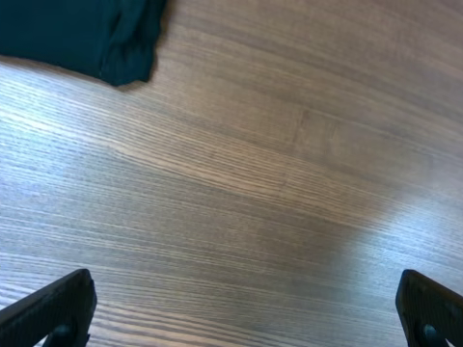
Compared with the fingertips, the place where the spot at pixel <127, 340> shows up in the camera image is lower.
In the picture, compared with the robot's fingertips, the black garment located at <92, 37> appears higher.
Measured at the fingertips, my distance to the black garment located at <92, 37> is 23.1 centimeters.
